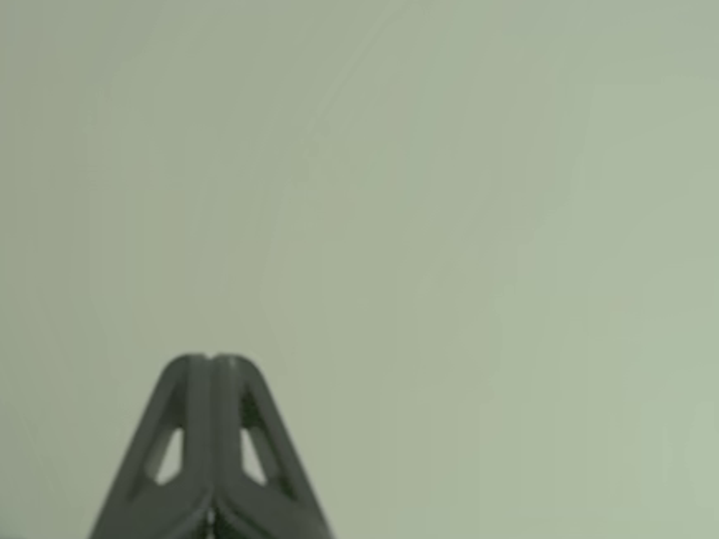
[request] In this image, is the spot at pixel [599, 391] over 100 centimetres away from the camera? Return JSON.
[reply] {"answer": false}
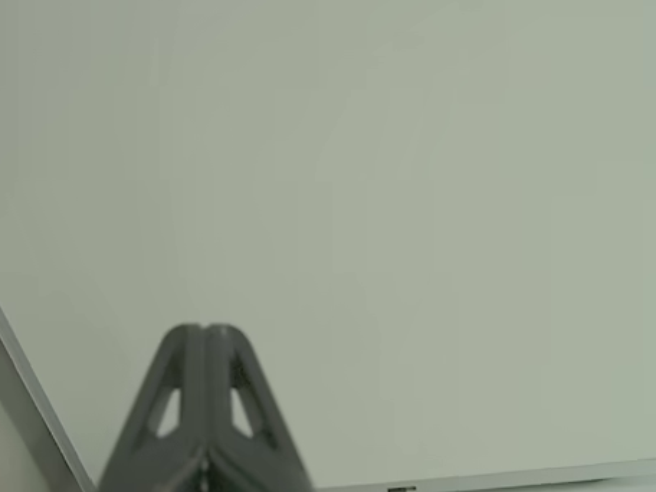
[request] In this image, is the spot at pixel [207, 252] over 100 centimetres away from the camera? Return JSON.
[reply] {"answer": false}
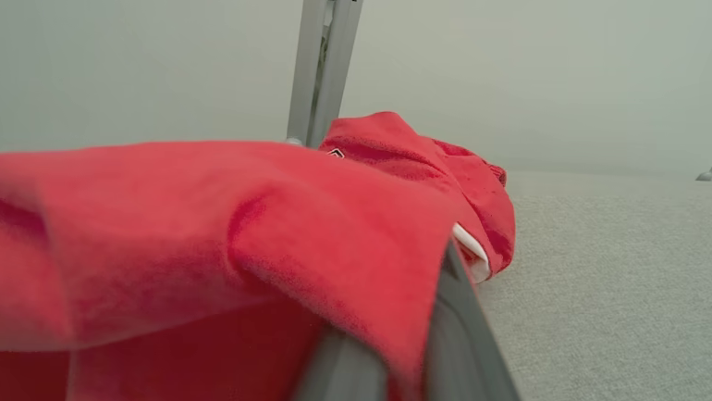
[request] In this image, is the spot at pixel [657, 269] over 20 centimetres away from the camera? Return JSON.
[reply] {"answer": true}
